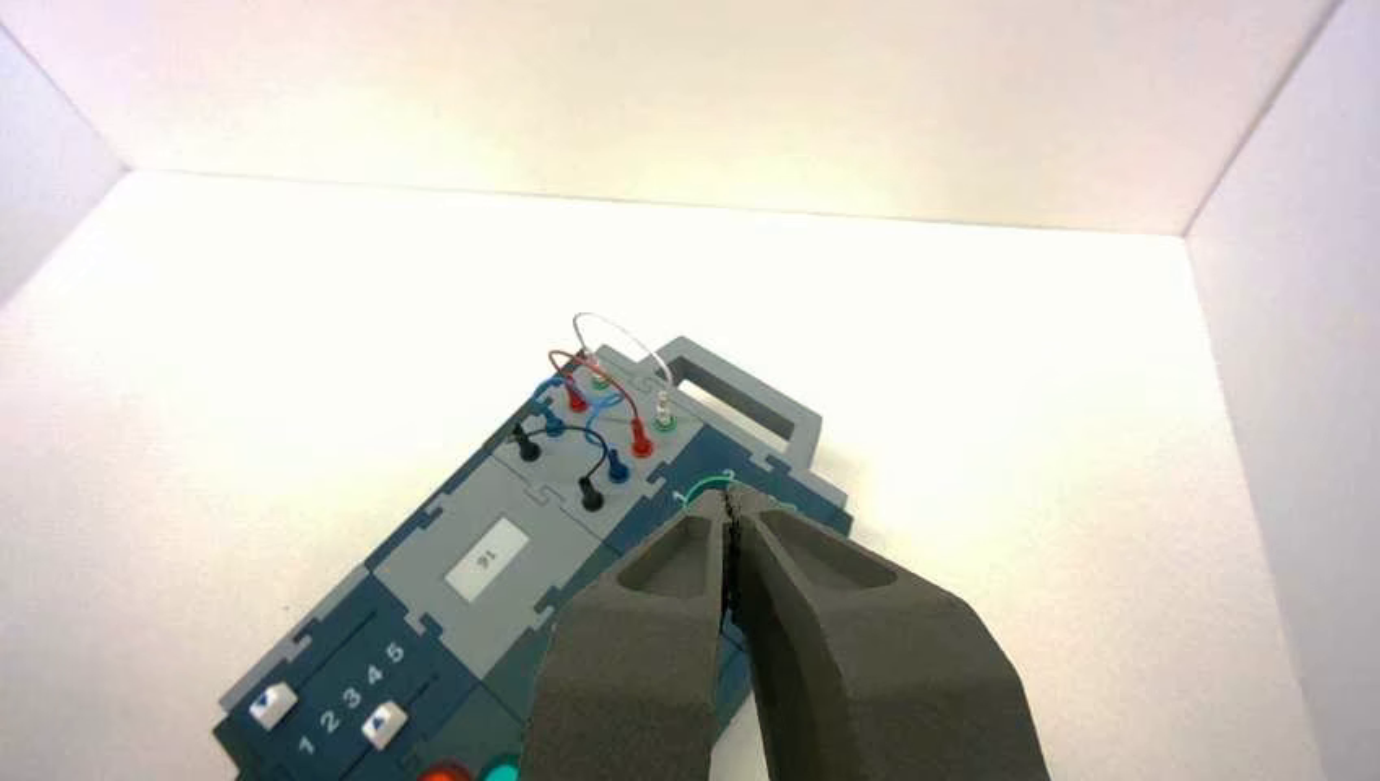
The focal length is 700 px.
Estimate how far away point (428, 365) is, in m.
0.611
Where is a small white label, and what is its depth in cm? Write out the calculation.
Pixel: (500, 544)
Opposite edges: (457, 590), (516, 527)
Apparent span = sqrt((516 - 457)**2 + (590 - 527)**2) = 86 px
Physical span ~ 4.9 cm
Distance from the camera = focal length * physical span / apparent span = 700 * 4.9 / 86 = 39.9 cm
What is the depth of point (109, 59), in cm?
68.6
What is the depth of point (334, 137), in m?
0.714
